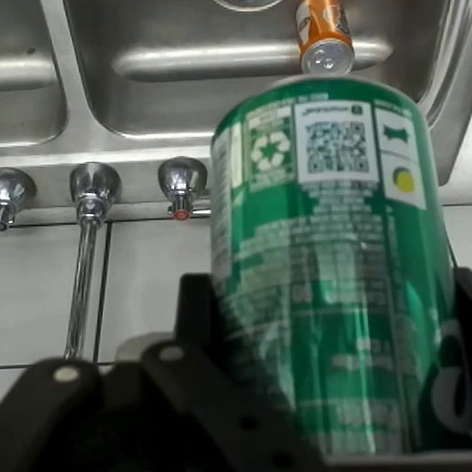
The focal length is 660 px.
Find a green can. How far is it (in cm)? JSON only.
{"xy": [329, 241], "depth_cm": 13.8}
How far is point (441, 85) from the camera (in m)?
0.690
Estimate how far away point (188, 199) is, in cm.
75.4
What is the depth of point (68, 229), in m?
0.837
